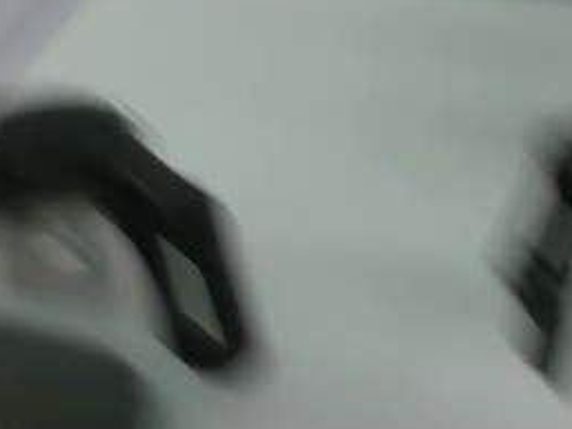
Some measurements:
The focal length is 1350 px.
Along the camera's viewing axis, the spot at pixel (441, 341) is 0.62 metres out.
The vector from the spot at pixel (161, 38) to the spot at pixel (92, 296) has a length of 0.30 metres.
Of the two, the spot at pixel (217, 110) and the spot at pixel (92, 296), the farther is the spot at pixel (217, 110).
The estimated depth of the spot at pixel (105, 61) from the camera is 0.83 metres.
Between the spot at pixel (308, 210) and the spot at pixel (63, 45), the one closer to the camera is the spot at pixel (308, 210).
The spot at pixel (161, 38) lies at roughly 0.85 metres from the camera.
